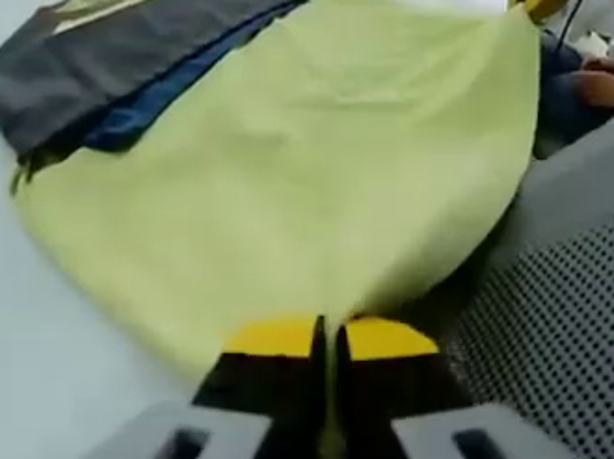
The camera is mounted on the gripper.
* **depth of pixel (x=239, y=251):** 16.8cm.
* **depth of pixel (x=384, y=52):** 25.8cm.
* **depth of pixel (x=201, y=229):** 17.7cm.
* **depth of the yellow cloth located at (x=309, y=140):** 20.5cm.
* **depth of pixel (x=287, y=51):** 26.4cm.
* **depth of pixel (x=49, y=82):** 22.6cm.
